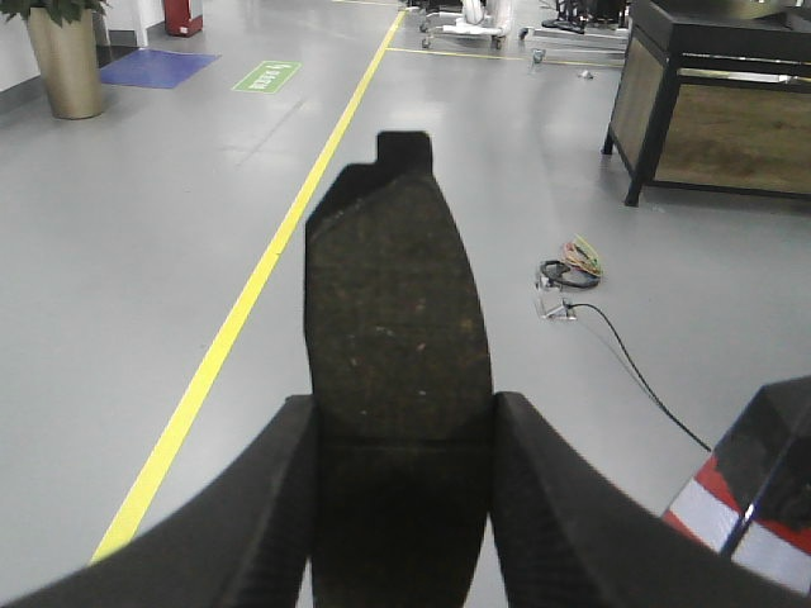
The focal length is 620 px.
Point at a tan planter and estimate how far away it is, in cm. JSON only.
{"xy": [63, 50], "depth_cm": 303.1}
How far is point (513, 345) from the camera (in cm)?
182.3
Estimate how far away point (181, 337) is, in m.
1.755
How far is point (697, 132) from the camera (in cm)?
248.7
